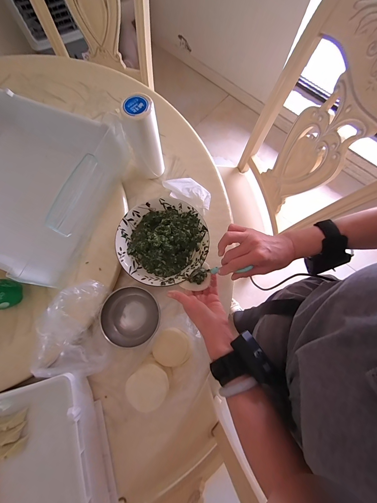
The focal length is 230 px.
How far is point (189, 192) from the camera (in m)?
0.585
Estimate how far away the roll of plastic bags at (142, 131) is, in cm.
52.7
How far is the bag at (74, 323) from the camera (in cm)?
45.8
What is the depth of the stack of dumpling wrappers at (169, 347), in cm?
48.7
